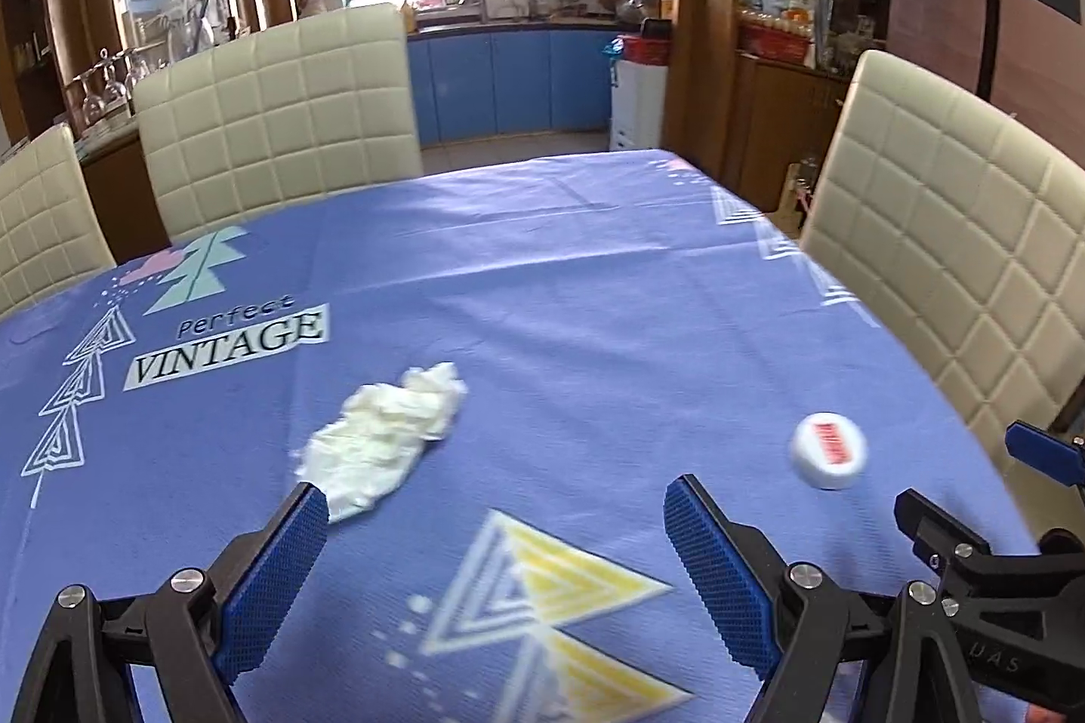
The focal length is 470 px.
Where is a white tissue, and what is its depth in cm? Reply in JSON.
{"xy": [364, 454], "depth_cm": 19.5}
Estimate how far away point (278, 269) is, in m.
0.348
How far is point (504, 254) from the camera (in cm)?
33.6
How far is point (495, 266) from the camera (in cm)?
32.4
